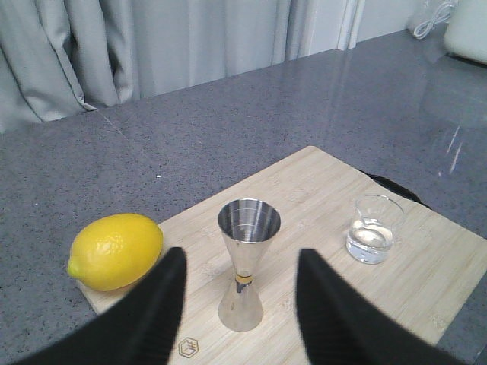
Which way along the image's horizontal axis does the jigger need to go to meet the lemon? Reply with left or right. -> Left
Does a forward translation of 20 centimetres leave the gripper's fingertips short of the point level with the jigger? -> No
